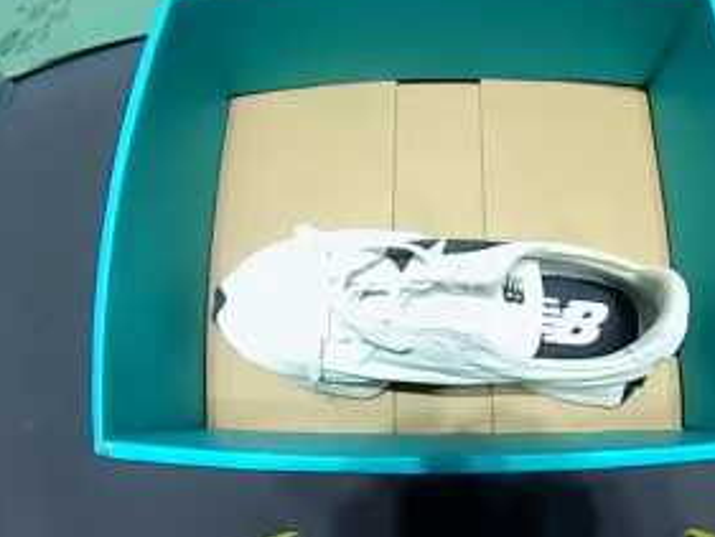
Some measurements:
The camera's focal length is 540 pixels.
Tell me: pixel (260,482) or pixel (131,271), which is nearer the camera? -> Pixel (131,271)
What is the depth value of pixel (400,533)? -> Approximately 34.5cm
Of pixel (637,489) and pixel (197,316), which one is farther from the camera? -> Pixel (197,316)
